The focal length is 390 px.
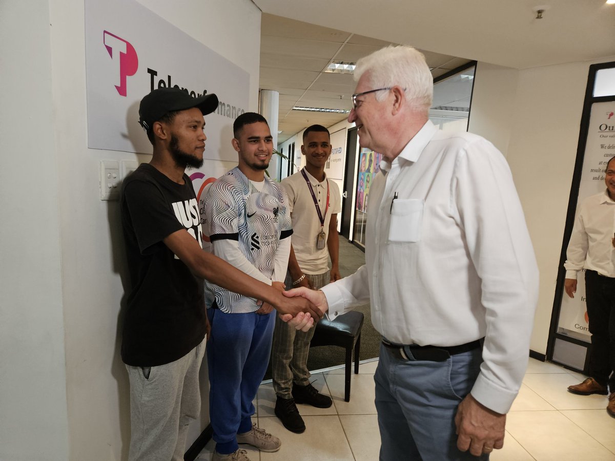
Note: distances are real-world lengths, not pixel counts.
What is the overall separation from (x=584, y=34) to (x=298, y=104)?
5.94 m

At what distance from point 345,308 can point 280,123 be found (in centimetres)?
1096

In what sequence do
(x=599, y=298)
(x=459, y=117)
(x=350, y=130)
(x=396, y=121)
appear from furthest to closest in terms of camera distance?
(x=350, y=130), (x=459, y=117), (x=599, y=298), (x=396, y=121)

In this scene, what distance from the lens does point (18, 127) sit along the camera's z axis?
113cm

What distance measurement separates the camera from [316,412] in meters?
2.71

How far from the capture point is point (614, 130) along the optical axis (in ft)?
10.8

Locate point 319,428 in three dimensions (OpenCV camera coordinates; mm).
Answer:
(79, 1298, 2527)

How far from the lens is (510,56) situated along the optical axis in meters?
3.49

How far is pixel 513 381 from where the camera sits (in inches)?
38.9

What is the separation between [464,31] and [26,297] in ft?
10.6

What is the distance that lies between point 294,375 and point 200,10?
7.83 feet

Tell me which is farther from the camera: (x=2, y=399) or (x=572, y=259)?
(x=572, y=259)

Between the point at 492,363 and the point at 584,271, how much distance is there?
313cm

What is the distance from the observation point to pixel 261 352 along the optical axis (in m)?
2.14

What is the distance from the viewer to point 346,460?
2.25 meters

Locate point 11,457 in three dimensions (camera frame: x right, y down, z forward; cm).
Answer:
(-100, 76, 130)

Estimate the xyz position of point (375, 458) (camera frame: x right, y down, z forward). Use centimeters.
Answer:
(40, 135, 228)

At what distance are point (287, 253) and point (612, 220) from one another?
8.77 feet

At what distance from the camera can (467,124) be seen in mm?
4773

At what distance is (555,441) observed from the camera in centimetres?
256

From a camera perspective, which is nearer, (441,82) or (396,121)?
(396,121)

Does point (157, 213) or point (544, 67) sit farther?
point (544, 67)

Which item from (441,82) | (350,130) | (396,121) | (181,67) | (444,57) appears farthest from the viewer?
(350,130)
